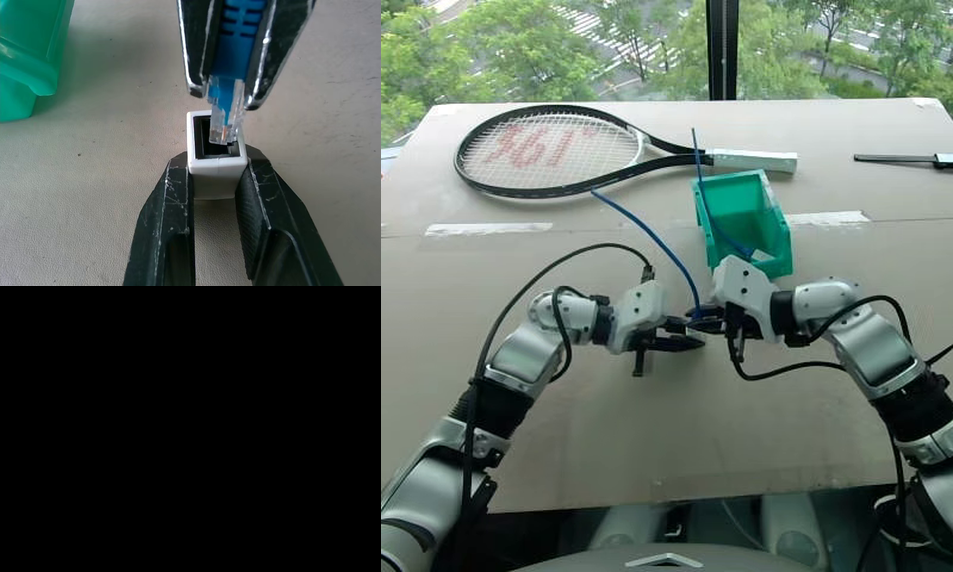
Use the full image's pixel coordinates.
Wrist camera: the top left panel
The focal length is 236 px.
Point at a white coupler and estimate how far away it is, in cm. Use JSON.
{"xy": [216, 181], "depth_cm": 8.0}
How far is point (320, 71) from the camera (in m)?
0.132
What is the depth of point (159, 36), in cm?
15.5
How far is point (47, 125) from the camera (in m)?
0.119
